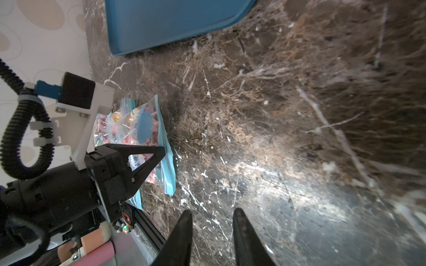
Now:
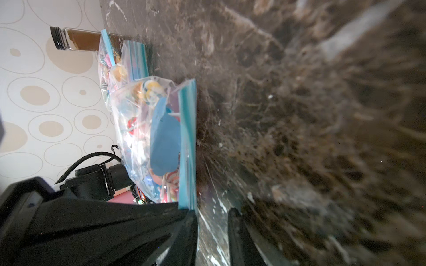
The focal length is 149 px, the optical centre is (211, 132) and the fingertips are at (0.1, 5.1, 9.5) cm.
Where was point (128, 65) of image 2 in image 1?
[125, 110]
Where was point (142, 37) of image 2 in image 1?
[132, 95]
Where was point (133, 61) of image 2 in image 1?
[127, 107]
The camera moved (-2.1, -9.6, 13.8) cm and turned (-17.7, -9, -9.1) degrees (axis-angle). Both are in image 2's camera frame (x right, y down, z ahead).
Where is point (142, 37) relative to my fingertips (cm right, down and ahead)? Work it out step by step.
Same point in image 1: (132, 95)
Lens distortion: small
Corrected for the turn = (132, 95) rotated by (17.7, 9, 9.1) degrees = (162, 33)
Shift in x = 162 - 142 = 20 px
Pixels from centre = 162 - 211 = -49 px
Depth = (focal length * move right - pixels from centre * move ahead) / shift = (149 * (-2.1) - (-49) * 13.8) / 20 = (-312.9 - (-676.2)) / 20 = 363.3 / 20 = 18.2 cm
Right of the camera ~ -8.5 cm
Down from the camera ~ -10.9 cm
From the fingertips = (right, down, depth) - fingertips = (-8.5, -10.9, 18.2) - (0.1, 5.1, 9.5) = (-8.6, -16.0, 8.7) cm
Is that point where the fingertips would close? no
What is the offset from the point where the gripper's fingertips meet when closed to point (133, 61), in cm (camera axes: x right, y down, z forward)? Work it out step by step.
Same point in image 1: (127, 107)
Lens distortion: small
Corrected for the turn = (127, 107) rotated by (17.7, 9, 9.1) degrees = (157, 47)
Shift in x = 157 - 133 = 24 px
Pixels from centre = 157 - 211 = -54 px
Depth = (focal length * move right - pixels from centre * move ahead) / shift = (149 * (-2.1) - (-54) * 13.8) / 24 = (-312.9 - (-745.2)) / 24 = 432.3 / 24 = 18.0 cm
Right of the camera ~ -9.5 cm
Down from the camera ~ -8.0 cm
From the fingertips = (right, down, depth) - fingertips = (-9.5, -8.0, 18.0) - (0.1, 5.1, 9.5) = (-9.6, -13.1, 8.5) cm
Is that point where the fingertips would close? no
